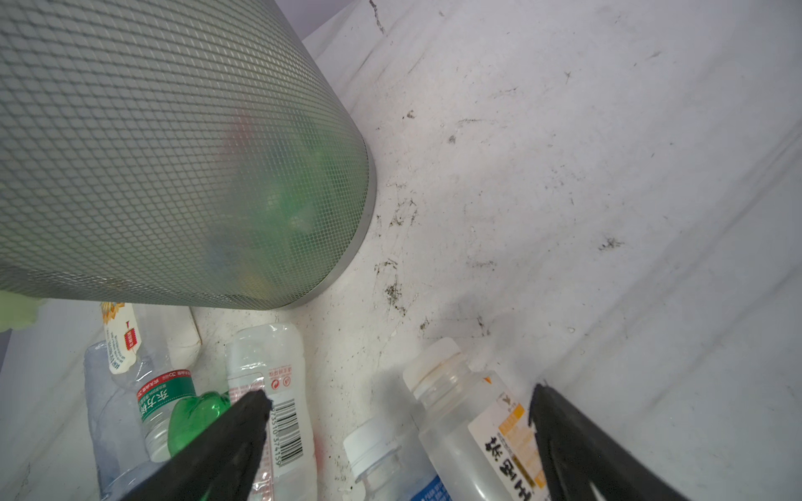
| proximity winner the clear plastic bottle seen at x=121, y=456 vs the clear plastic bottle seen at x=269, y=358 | clear plastic bottle seen at x=269, y=358 |
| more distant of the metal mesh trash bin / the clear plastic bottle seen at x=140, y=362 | clear plastic bottle |
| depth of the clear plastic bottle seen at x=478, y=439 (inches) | 5.3 |
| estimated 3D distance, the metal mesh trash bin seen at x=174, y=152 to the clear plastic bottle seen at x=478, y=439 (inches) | 7.3 |
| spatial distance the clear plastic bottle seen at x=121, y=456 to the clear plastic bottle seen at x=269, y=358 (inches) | 7.0 |
